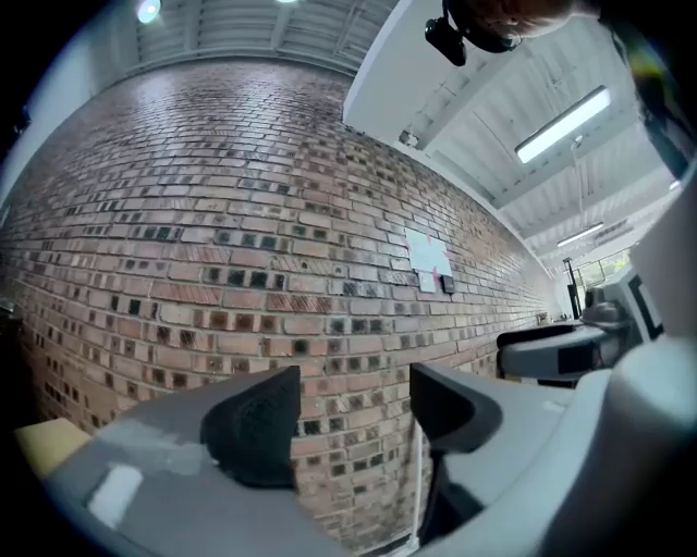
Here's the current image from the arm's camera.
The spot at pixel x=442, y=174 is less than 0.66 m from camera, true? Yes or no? no
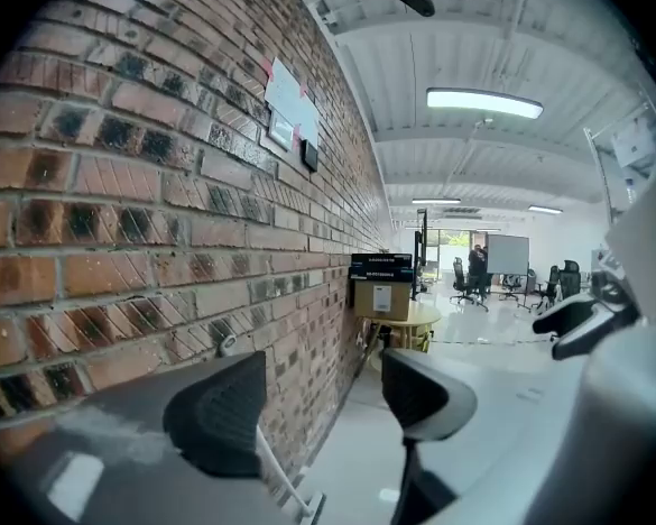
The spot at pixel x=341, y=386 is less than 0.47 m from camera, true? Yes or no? no
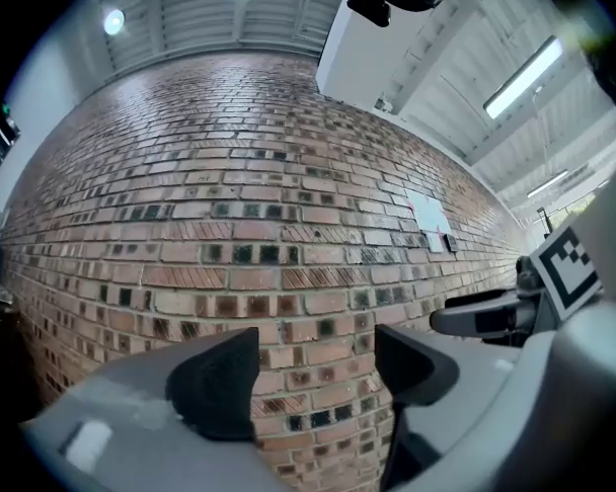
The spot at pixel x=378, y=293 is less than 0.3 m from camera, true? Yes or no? no
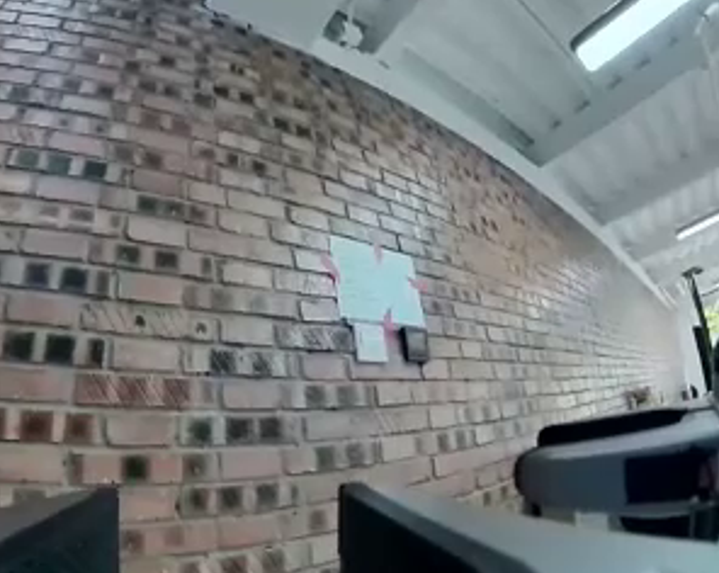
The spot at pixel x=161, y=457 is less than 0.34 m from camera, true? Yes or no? no
